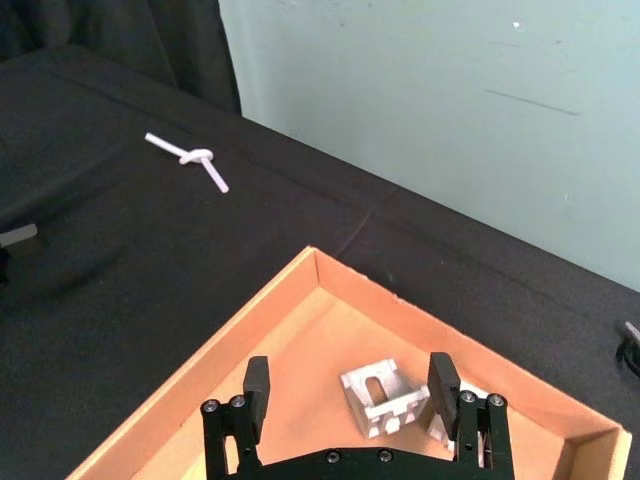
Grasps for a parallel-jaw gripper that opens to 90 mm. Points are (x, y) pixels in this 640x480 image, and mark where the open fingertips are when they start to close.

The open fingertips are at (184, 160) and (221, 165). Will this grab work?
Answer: No

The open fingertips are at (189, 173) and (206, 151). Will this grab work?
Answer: Yes

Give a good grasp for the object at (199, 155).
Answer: [[186, 180], [198, 143]]

